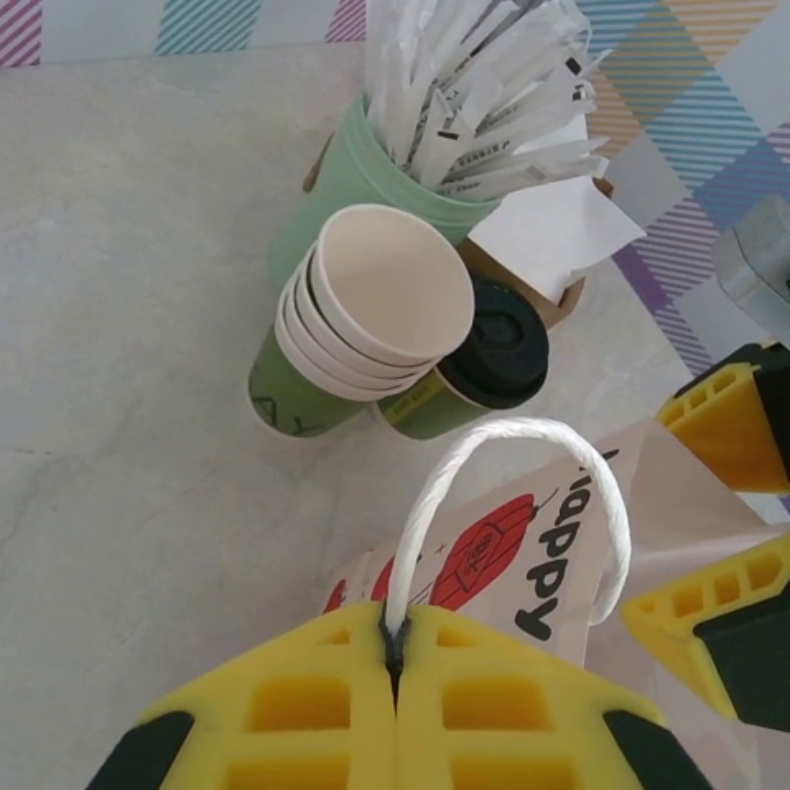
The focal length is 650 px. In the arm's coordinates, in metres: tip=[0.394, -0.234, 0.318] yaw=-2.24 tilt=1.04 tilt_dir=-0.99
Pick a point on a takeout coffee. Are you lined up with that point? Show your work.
Takeout coffee: at (499, 343)
Going straight down, the gripper lands at: (113, 722)
Gap right in the picture ≈ 0.163 m
Gap up in the picture ≈ 0.202 m
Picture right, in the arm's axes = (cos(yaw), sin(yaw)) = (cos(-2.24), sin(-2.24)) = (-0.620, -0.784)
Picture up, in the arm's axes = (-sin(yaw), cos(yaw)) = (0.784, -0.620)
Move = gap right · picture right + gap up · picture up = 0.163 · (-0.620, -0.784) + 0.202 · (0.784, -0.620) = (0.057, -0.253) m
Goal = tip + move = (0.394, -0.234) + (0.057, -0.253) = (0.451, -0.487) m
Distance to move = √(0.057² + (-0.253)²) = 0.259 m
Lined up (within 0.02 m)? 0.259 ≥ 0.02, so no
